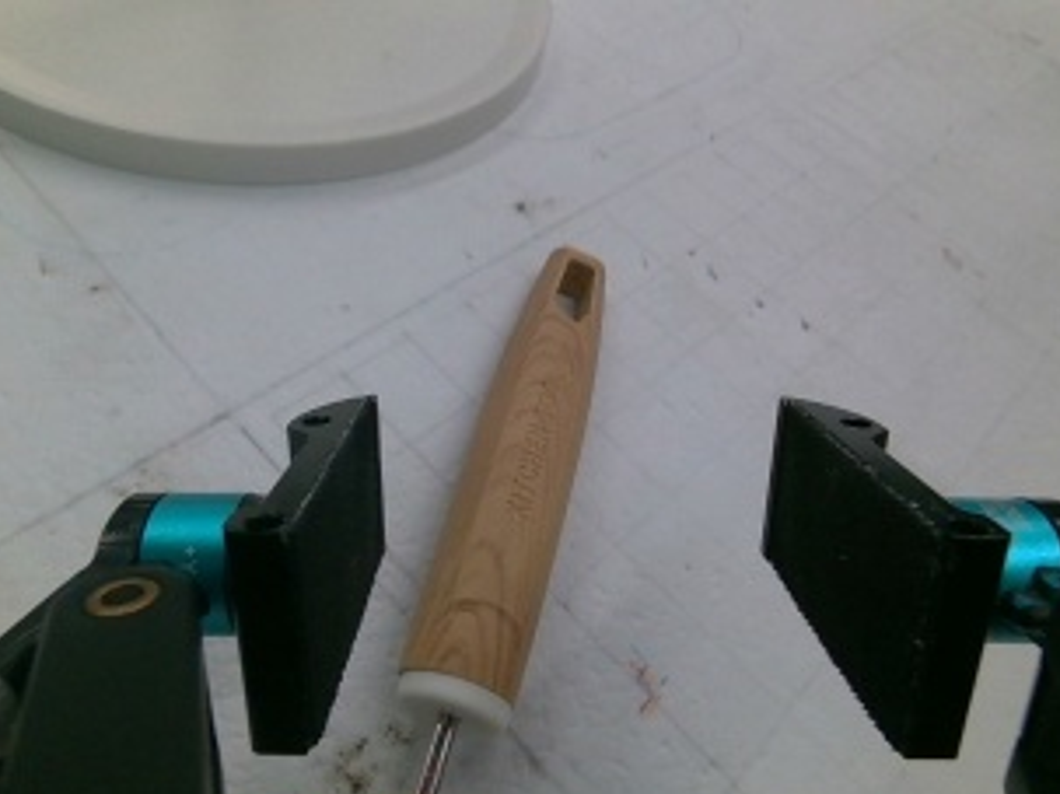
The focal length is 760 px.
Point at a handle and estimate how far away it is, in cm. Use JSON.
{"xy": [463, 655], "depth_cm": 12.9}
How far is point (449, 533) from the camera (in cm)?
14.9
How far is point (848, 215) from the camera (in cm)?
25.6
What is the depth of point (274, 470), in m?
0.162
